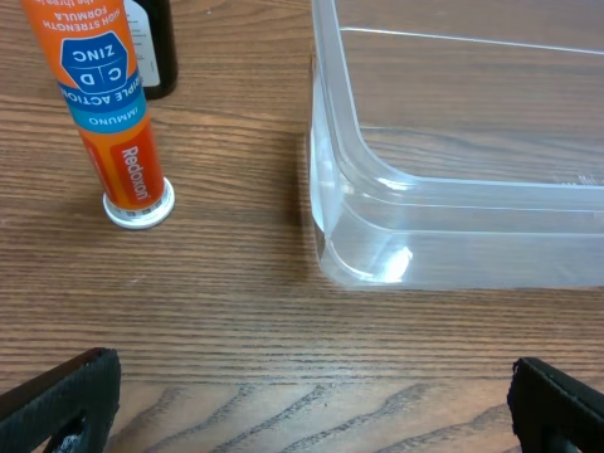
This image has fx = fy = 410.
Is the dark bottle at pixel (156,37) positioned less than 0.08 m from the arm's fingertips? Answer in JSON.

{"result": false}

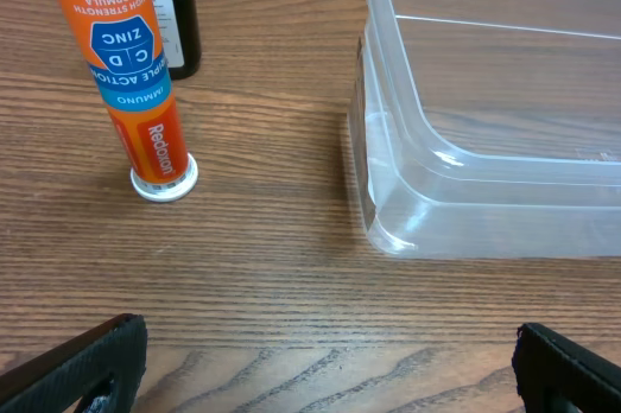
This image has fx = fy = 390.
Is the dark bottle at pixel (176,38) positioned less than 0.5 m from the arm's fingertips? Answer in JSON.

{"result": true}

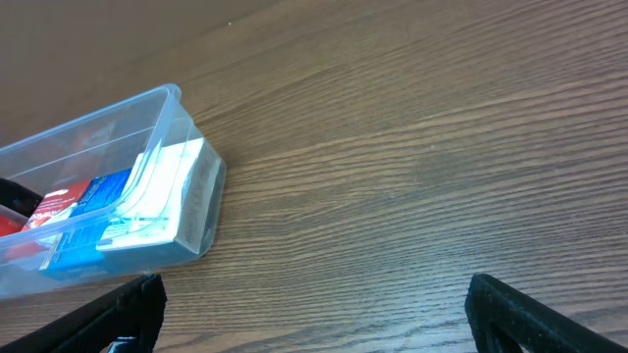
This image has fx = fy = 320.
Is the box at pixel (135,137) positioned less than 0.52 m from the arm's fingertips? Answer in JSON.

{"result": true}

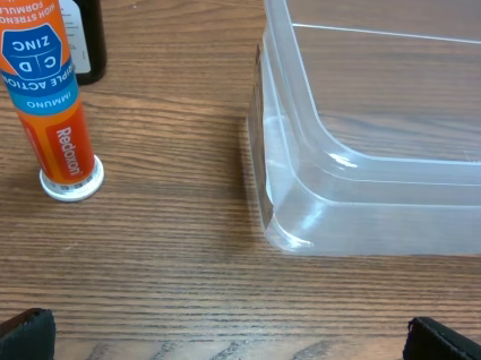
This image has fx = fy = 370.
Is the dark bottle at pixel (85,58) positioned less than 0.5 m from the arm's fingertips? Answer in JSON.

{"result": true}

